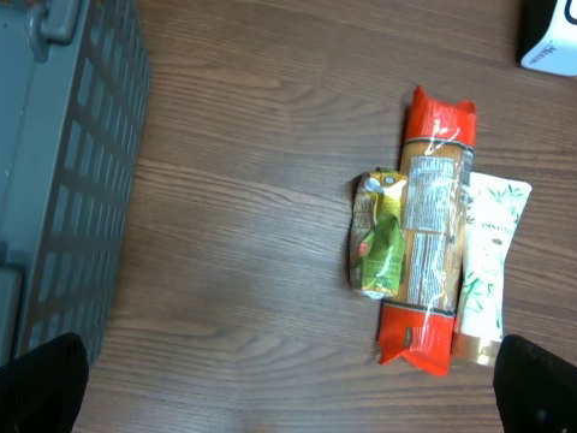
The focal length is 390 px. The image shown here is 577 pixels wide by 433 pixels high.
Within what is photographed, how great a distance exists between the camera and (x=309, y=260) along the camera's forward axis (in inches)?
17.19

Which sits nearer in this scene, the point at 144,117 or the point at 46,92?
the point at 46,92

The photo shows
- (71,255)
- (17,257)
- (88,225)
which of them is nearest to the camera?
(17,257)

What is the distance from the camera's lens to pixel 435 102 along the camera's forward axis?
16.86 inches

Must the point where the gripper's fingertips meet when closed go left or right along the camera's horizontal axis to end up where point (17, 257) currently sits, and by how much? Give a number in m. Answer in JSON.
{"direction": "left", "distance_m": 0.114}

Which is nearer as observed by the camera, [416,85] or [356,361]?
[356,361]

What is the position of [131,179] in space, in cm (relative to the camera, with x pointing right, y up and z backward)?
(-15.7, 3.7, -39.0)

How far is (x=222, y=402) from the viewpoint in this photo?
0.414 meters

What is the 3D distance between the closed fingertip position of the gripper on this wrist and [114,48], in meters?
0.241

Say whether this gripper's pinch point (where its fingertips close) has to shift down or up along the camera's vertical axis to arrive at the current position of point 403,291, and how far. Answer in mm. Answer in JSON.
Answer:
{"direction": "down", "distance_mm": 45}

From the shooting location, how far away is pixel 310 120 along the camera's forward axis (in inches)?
17.77

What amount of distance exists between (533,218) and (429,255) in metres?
0.164

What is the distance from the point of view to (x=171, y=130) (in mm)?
433

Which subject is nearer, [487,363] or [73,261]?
[73,261]

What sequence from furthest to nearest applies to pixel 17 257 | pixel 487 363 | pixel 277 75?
pixel 277 75 → pixel 487 363 → pixel 17 257

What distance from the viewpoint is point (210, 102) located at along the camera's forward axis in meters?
0.441

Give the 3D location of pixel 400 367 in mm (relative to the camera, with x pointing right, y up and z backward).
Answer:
(126, -169, -437)

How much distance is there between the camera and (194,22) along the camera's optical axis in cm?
44.7

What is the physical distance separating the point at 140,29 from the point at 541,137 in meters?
0.469

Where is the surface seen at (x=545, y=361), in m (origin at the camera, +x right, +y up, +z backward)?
(0.050, -0.028, -0.076)

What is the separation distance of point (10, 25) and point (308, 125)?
332mm

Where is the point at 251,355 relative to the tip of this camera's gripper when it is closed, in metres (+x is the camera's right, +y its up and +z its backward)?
(-0.038, -0.116, -0.326)

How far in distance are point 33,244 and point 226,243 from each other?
267 millimetres

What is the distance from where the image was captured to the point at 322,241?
44.0 cm

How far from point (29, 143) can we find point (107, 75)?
0.095m

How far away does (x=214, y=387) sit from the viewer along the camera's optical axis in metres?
0.414

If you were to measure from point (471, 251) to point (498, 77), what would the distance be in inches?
8.98
